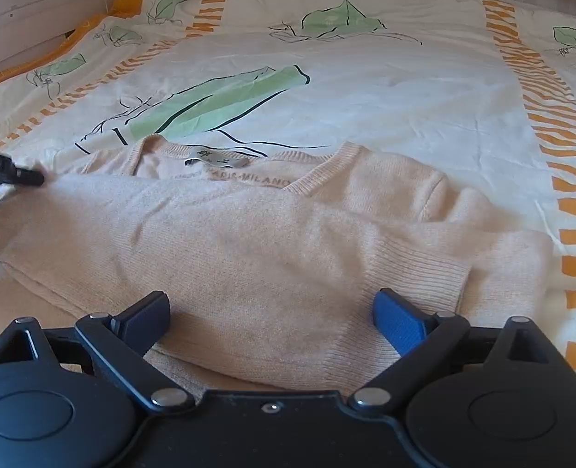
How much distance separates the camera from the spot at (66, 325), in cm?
Around 15 cm.
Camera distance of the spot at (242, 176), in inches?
Around 9 in.
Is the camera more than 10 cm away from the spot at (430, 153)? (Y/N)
Y.
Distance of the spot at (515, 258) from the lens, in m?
Around 0.14 m.
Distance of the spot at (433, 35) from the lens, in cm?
Around 58 cm.
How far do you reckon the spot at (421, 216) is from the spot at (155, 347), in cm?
Around 15 cm.
